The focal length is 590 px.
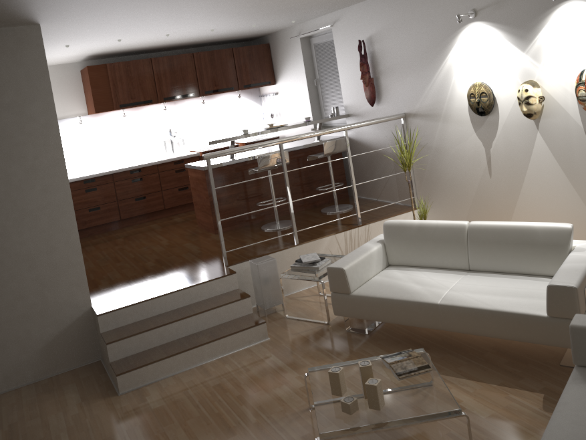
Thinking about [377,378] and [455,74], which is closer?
[377,378]

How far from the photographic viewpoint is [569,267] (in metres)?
3.84

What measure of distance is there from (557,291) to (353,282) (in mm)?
1475

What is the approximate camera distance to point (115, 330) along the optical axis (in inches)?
190

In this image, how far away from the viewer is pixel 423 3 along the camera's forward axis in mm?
5541

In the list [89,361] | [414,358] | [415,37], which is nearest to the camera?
[414,358]

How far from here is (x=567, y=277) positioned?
12.1 feet

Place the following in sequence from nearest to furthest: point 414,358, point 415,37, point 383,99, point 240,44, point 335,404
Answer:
point 335,404
point 414,358
point 415,37
point 383,99
point 240,44

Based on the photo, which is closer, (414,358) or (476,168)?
(414,358)

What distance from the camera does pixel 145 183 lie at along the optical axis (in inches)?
316

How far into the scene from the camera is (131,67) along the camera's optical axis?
7699 mm

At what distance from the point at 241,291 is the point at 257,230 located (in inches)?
59.6

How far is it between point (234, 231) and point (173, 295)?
1819 millimetres

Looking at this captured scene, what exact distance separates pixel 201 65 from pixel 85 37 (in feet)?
8.67

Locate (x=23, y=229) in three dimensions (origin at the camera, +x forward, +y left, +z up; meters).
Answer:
(4.66, 2.14, -0.08)

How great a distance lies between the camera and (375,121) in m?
6.10

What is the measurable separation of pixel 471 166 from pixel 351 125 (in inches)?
48.8

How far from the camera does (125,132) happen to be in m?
8.40

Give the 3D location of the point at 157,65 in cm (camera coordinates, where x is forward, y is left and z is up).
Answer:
(786, 188, 212)

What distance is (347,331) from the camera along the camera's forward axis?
15.9ft

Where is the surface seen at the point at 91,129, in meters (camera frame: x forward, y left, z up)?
(8.17, 2.87, 1.27)

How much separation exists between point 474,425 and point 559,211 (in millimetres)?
2212

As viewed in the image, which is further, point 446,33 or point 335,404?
point 446,33
